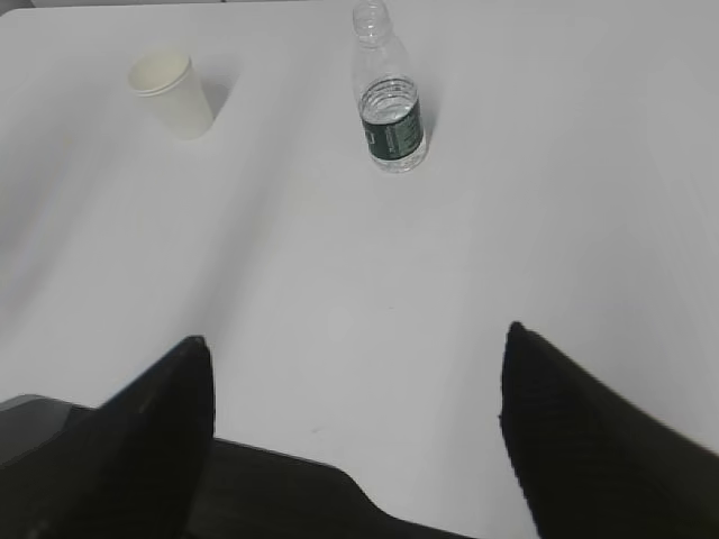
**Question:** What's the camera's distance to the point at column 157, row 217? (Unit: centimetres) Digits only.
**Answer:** 61.8

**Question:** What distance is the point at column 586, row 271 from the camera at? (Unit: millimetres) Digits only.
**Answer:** 469

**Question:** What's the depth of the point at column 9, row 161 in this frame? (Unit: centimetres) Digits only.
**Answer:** 73.4

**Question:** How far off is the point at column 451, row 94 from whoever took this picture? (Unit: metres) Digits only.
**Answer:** 0.606

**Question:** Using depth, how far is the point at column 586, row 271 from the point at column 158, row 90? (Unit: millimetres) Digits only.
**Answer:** 472

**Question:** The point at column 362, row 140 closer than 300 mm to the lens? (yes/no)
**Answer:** No.

